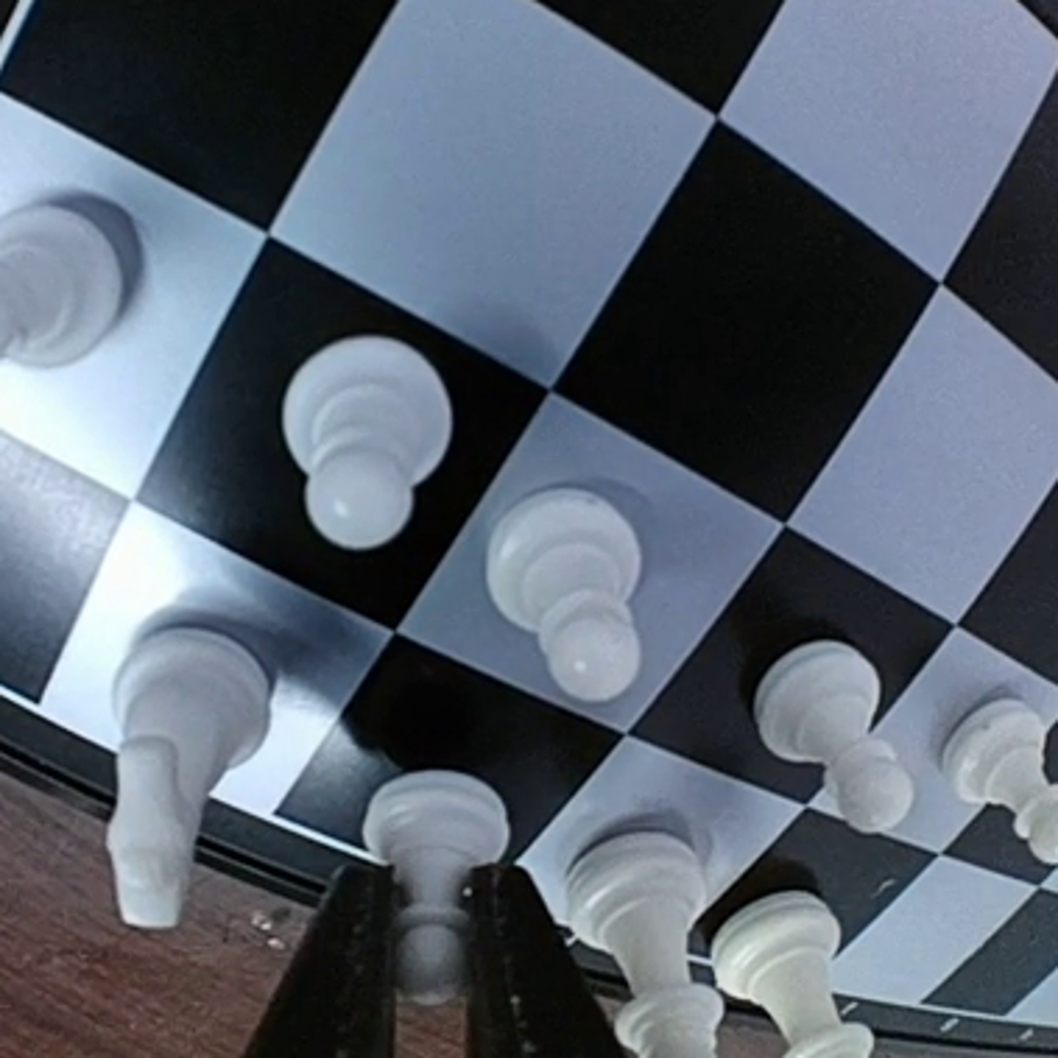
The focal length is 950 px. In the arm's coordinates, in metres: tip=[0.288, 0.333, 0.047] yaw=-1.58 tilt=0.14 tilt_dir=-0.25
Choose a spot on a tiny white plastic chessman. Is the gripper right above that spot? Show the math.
Tiny white plastic chessman: at (367, 408)
Where the gripper would land: (430, 910)
Offset right in the image ≈ -0.004 m
Offset up in the image ≈ 0.054 m
Image right, in the arm's axes = (cos(yaw), sin(yaw)) = (cos(-1.58), sin(-1.58)) = (-0.009, -1.000)
Image up, in the arm's axes = (-sin(yaw), cos(yaw)) = (1.000, -0.009)
Move = offset right · image right + offset up · image up = -0.004 · (-0.009, -1.000) + 0.054 · (1.000, -0.009) = (0.054, 0.004) m
New position = tip + move = (0.288, 0.333) + (0.054, 0.004) = (0.342, 0.337) m
Distance to move = √(0.054² + 0.004²) = 0.054 m
Lined up (within 0.02 m)? 0.054 ≥ 0.02, so no
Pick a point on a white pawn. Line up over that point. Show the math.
White pawn: at (995, 757)
Where the gripper would land: (430, 910)
Offset right in the image ≈ 0.076 m
Offset up in the image ≈ 0.003 m
Image right, in the arm's axes = (cos(yaw), sin(yaw)) = (cos(-1.58), sin(-1.58)) = (-0.009, -1.000)
Image up, in the arm's axes = (-sin(yaw), cos(yaw)) = (1.000, -0.009)
Move = offset right · image right + offset up · image up = 0.076 · (-0.009, -1.000) + 0.003 · (1.000, -0.009) = (0.002, -0.076) m
New position = tip + move = (0.288, 0.333) + (0.002, -0.076) = (0.290, 0.257) m
Distance to move = √(0.002² + (-0.076)²) = 0.076 m
Lined up already (within 0.02 m)? 0.076 ≥ 0.02, so no
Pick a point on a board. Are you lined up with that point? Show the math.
Board: at (796, 129)
Where the gripper would land: (430, 910)
Offset right in the image ≈ 0.038 m
Offset up in the image ≈ 0.079 m
Image right, in the arm's axes = (cos(yaw), sin(yaw)) = (cos(-1.58), sin(-1.58)) = (-0.009, -1.000)
Image up, in the arm's axes = (-sin(yaw), cos(yaw)) = (1.000, -0.009)
Move = offset right · image right + offset up · image up = 0.038 · (-0.009, -1.000) + 0.079 · (1.000, -0.009) = (0.079, -0.039) m
New position = tip + move = (0.288, 0.333) + (0.079, -0.039) = (0.367, 0.294) m
Distance to move = √(0.079² + (-0.039)²) = 0.088 m
Lined up (within 0.02 m)? 0.088 ≥ 0.02, so no
